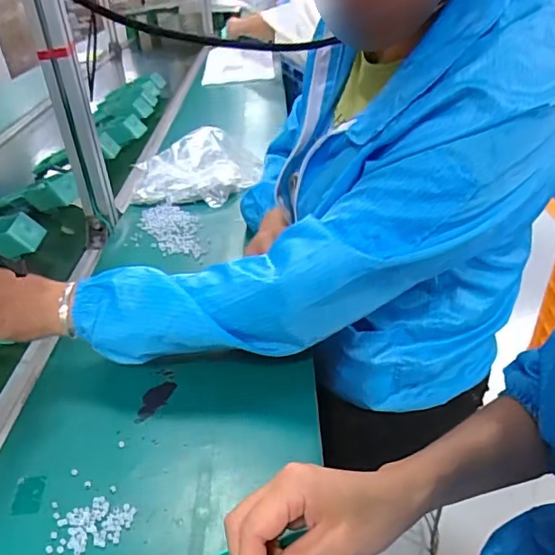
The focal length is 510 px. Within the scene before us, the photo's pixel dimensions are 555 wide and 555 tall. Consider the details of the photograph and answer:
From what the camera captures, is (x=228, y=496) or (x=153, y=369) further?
(x=153, y=369)

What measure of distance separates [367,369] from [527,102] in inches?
12.42

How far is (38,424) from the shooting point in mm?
475

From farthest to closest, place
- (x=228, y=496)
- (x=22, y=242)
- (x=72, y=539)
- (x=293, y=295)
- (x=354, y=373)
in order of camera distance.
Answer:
(x=22, y=242), (x=354, y=373), (x=293, y=295), (x=228, y=496), (x=72, y=539)

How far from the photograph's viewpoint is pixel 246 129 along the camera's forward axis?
5.069 feet

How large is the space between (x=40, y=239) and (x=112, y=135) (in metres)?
0.497

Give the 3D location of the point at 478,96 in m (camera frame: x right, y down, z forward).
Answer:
(0.163, -0.141, 0.479)

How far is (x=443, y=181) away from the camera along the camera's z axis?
490mm

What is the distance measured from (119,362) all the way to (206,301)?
0.416 feet

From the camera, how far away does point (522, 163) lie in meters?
0.512

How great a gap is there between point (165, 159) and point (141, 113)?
486 millimetres

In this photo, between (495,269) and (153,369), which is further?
(495,269)

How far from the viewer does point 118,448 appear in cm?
43.8

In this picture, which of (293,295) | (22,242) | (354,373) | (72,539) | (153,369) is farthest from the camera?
(22,242)

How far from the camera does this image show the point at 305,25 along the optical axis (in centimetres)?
176.5

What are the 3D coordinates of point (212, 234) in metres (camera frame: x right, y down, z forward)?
(-0.108, -0.059, 0.835)

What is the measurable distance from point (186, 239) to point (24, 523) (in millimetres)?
521

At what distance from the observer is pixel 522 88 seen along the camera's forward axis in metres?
0.486

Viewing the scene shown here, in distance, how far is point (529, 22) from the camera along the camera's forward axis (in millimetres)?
514

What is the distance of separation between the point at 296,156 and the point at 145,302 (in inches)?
12.56

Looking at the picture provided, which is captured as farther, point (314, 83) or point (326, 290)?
point (314, 83)

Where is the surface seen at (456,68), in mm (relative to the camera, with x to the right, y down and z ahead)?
(147, -167, 491)

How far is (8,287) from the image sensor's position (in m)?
0.476
